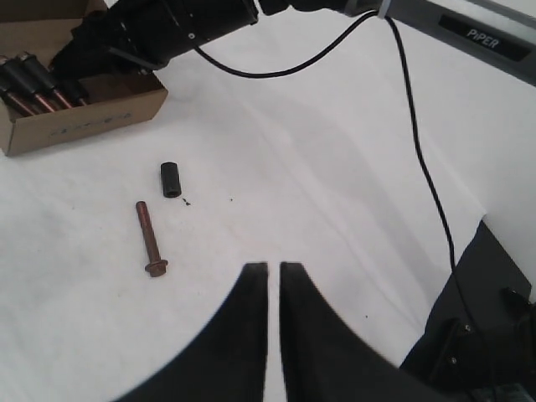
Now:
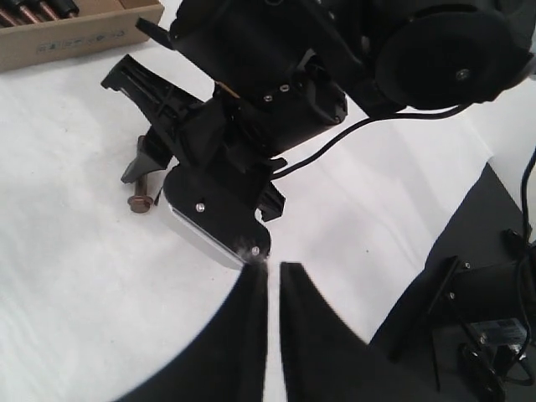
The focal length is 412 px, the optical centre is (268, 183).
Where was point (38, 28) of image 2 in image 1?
[50, 116]
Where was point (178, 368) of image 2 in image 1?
on the gripper
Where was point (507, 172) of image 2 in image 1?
[502, 230]
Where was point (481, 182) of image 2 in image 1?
[476, 240]
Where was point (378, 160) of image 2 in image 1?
[373, 222]
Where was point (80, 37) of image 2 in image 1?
[90, 121]
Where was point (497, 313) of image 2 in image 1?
[500, 378]
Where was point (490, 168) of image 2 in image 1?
[485, 226]
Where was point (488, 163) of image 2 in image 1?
[483, 221]
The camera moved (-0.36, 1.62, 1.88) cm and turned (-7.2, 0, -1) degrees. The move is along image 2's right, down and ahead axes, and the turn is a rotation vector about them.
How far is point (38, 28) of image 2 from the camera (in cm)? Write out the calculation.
Same point in image 1: (50, 116)
Lens distortion: small
With the camera's turn undone = (50, 116) rotated by (7.2, 0, 1) degrees = (45, 57)
Disparity in y = 57 - 28 = 29 px
Pixels from centre = 57 - 183 = -126 px
Depth = (focal length × move down - pixels from centre × move ahead) / disparity = (412 × 1.62 - (-126) × 1.88) / 29 = (667.44 - (-236.88)) / 29 = 904.32 / 29 = 31.2 cm
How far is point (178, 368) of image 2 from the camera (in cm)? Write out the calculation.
Same point in image 1: it moves with the camera, so can't triangulate
Depth ≈ 6.8 cm
